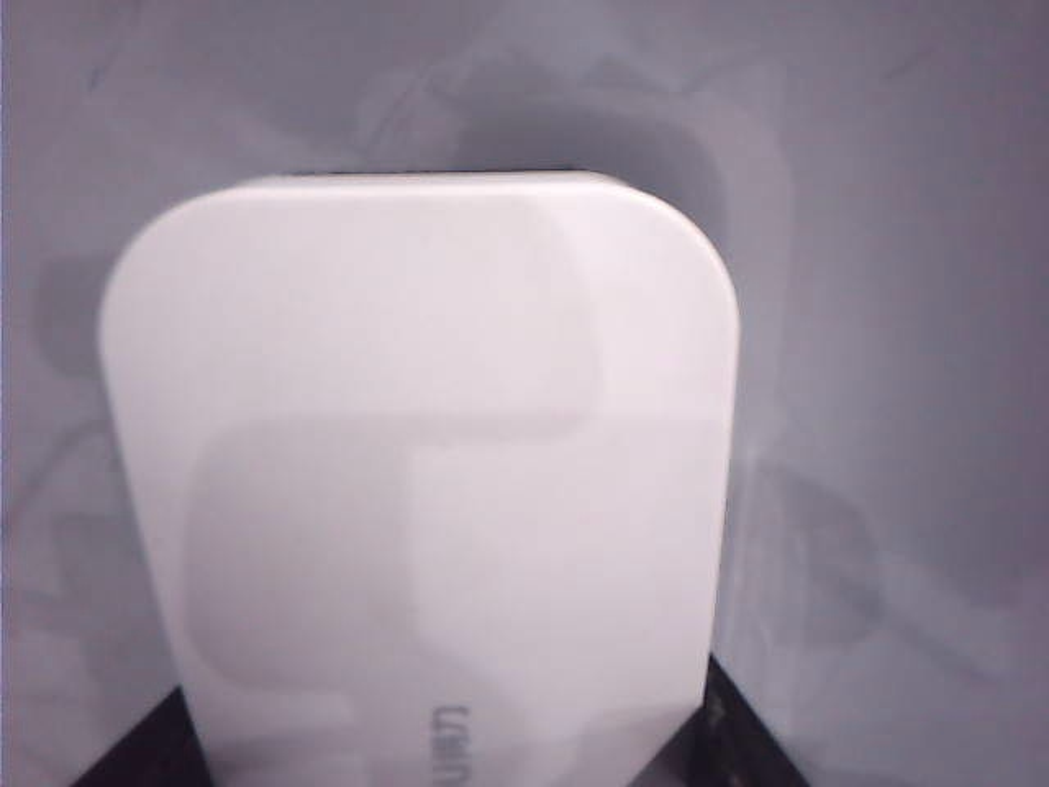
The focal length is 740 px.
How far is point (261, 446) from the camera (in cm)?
7.4
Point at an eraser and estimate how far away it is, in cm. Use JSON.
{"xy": [428, 477], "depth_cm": 7.6}
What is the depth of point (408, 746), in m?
0.088
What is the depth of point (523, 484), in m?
0.078
